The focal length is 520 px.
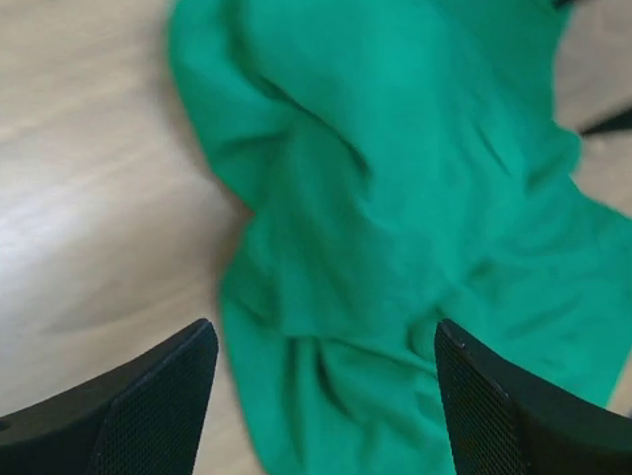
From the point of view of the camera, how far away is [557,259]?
28.7cm

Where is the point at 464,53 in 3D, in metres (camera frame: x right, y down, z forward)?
(0.071, -0.088, 0.249)

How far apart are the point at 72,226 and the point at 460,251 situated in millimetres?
176

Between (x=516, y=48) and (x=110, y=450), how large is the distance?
0.310 meters

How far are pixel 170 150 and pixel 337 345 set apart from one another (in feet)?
0.407

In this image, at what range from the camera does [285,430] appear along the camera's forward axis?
0.863ft

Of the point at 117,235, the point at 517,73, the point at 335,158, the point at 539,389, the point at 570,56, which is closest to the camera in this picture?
the point at 539,389

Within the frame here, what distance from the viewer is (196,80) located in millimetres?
226

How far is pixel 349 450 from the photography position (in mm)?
265

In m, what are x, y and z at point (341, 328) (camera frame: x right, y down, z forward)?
(0.012, 0.042, 0.238)

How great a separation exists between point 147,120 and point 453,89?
0.142 metres

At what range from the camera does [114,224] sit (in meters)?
0.243

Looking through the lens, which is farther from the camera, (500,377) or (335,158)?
(335,158)

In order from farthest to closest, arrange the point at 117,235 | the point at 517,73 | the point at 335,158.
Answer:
the point at 517,73
the point at 117,235
the point at 335,158

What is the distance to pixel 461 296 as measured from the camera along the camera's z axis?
10.57 inches

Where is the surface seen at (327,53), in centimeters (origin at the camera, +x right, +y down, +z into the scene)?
(0.5, -6.9, 20.0)

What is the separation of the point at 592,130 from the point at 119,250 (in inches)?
9.67

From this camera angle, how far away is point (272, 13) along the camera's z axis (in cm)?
20.8

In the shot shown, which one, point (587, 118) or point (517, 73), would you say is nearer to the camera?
point (517, 73)

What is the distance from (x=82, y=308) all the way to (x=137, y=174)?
0.216 ft

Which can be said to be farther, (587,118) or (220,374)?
(587,118)

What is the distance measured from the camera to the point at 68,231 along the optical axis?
0.776ft

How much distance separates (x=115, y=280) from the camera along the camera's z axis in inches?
9.60
